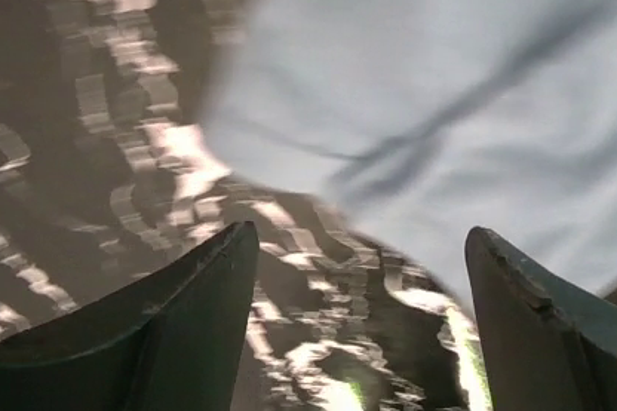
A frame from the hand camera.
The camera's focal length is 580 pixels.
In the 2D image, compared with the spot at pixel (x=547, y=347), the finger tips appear higher.
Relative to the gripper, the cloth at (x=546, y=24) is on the right.
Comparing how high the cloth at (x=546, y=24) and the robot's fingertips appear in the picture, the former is higher.
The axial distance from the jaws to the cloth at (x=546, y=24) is 106 mm.
